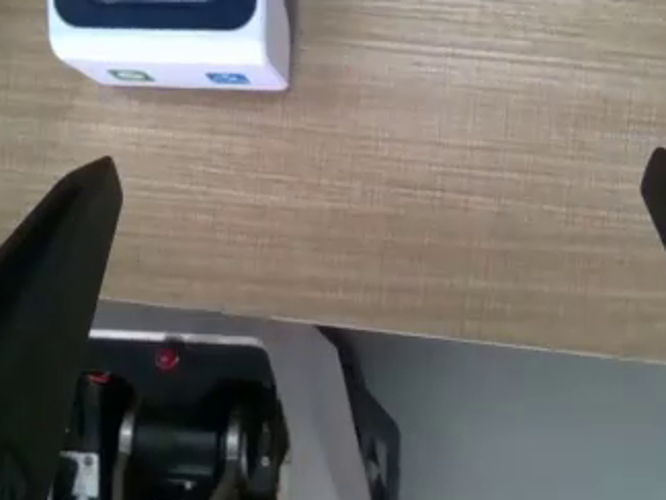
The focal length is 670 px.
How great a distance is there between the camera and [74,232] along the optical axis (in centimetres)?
10.3

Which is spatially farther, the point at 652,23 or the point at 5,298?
the point at 652,23

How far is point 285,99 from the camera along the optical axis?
1.038 feet

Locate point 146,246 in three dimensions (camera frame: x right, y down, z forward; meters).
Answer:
(-0.091, -0.002, 0.328)

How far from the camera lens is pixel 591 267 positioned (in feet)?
1.018

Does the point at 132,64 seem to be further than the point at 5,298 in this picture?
Yes

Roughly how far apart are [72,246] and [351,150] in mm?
224

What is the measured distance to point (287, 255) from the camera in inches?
12.68

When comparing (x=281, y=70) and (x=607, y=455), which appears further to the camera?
(x=607, y=455)

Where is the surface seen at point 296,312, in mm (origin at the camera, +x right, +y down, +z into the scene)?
(-18, 29, 325)

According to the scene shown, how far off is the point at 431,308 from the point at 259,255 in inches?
3.35

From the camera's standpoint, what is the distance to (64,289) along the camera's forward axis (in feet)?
0.325

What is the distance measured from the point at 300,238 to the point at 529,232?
0.350 feet

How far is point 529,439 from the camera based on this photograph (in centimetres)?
100.3

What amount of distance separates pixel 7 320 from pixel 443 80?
258 millimetres

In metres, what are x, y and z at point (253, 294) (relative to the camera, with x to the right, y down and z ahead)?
(-0.038, 0.021, 0.325)

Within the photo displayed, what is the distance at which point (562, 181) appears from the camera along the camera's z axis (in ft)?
1.011

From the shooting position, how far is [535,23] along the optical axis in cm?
30.3

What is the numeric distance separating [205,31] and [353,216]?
0.356ft

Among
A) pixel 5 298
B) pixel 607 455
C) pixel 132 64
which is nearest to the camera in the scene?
pixel 5 298

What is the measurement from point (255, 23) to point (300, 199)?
8.9 centimetres

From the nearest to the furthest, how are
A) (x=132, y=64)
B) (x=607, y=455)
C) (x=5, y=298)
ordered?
(x=5, y=298)
(x=132, y=64)
(x=607, y=455)

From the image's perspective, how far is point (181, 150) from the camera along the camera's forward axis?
12.70 inches
